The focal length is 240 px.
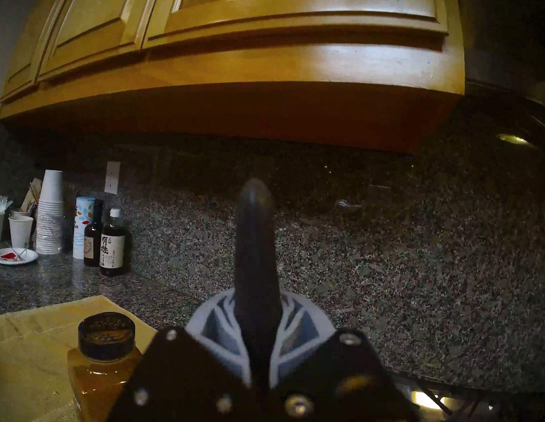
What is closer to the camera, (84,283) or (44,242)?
(84,283)

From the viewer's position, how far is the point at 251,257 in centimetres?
9.3

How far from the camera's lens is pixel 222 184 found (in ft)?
2.055

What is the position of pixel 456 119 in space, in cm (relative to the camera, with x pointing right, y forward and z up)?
(37.2, 45.1, 18.7)

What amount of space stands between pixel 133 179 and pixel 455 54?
2.694 ft

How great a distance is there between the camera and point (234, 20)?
0.899ft

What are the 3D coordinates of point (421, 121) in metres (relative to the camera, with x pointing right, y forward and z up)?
(0.200, 0.311, 0.121)

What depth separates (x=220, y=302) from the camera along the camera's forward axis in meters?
0.101

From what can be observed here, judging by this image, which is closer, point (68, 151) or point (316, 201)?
point (316, 201)

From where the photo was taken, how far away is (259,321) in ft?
0.292

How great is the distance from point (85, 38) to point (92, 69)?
0.076 metres

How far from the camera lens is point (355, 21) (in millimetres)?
233

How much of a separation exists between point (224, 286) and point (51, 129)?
0.975m

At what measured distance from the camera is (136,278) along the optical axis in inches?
27.54

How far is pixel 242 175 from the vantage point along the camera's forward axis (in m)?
0.607

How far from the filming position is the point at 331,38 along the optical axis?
0.259 metres

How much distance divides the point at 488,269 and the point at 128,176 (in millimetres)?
982

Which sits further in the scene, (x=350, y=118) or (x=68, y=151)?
(x=68, y=151)

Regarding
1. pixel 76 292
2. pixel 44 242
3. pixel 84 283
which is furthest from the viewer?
pixel 44 242

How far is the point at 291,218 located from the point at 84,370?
463 mm

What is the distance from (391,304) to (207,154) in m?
0.571

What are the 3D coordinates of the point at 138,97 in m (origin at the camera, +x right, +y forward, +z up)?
(-0.236, 0.401, 0.204)

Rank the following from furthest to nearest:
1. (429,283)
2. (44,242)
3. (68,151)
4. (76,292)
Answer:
1. (68,151)
2. (44,242)
3. (76,292)
4. (429,283)
